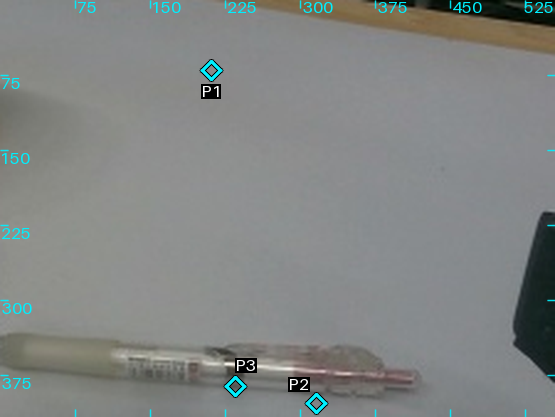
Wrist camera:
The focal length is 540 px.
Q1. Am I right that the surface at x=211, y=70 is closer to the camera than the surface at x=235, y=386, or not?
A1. No.

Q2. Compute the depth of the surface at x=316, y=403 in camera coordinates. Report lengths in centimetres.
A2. ~17.3 centimeters.

